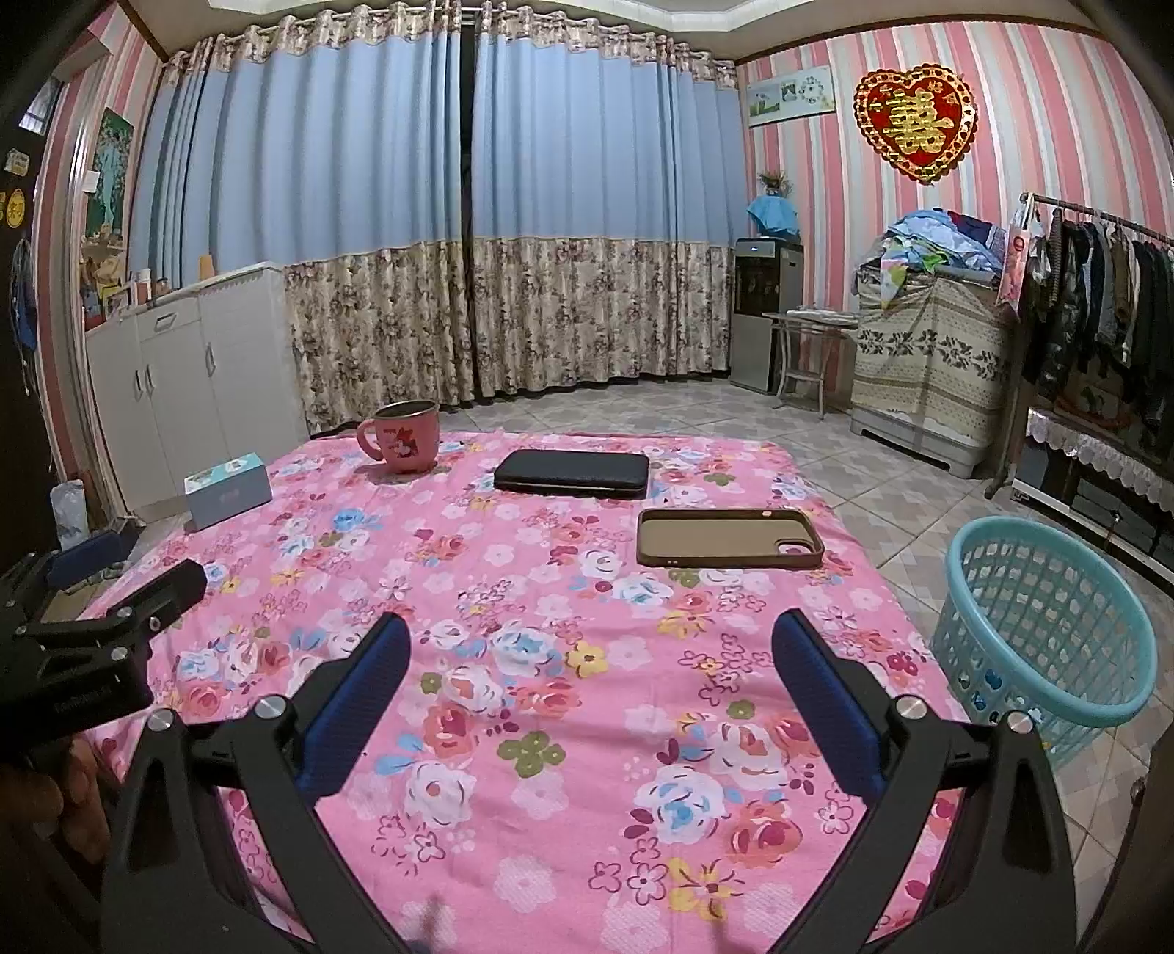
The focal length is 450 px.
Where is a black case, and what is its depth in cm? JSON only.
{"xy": [527, 472], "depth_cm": 45.6}
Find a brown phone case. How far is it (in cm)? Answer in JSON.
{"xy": [670, 538], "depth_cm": 35.5}
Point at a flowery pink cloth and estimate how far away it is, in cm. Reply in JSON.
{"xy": [593, 763], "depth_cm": 17.8}
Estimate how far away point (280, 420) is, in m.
1.547
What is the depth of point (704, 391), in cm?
274.4
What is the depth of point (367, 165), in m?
1.710
